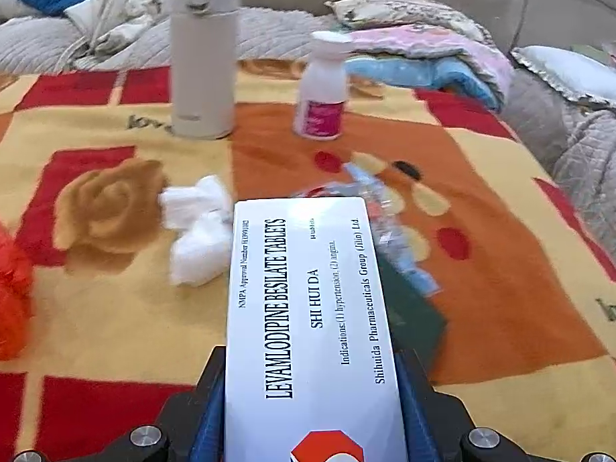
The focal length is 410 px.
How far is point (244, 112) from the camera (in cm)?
42.5
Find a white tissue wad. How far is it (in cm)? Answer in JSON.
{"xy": [196, 239], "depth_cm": 23.6}
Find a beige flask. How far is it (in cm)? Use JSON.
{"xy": [203, 51], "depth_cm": 32.1}
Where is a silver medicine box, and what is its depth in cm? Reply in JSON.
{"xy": [314, 360], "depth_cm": 10.7}
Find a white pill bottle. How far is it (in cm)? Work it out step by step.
Location: (324, 88)
Opposite edges: (299, 81), (348, 88)
Span in pixels = √((348 - 299)² + (88 - 81)²) = 49 px
Actual span ≈ 4.8 cm
Distance from the camera = focal length × actual span / span in pixels = 410 × 4.8 / 49 = 40.2 cm
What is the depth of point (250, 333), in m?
0.11
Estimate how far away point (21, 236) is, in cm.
25.9
